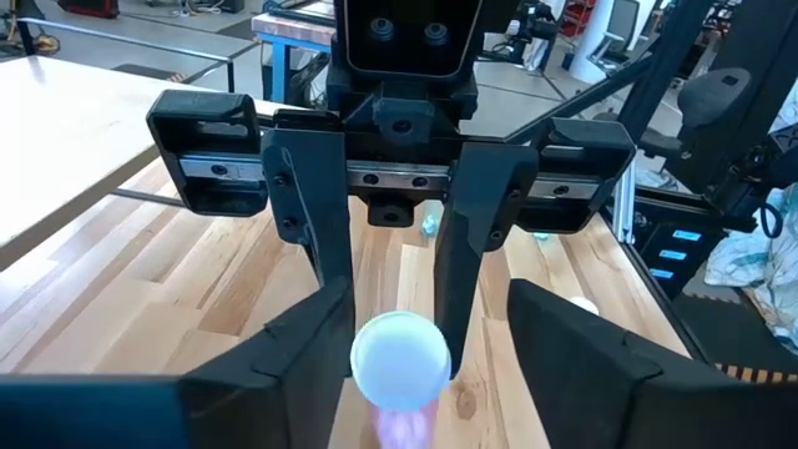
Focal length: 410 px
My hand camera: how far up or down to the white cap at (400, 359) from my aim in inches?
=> 0.3 down
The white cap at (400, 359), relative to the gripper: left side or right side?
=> left
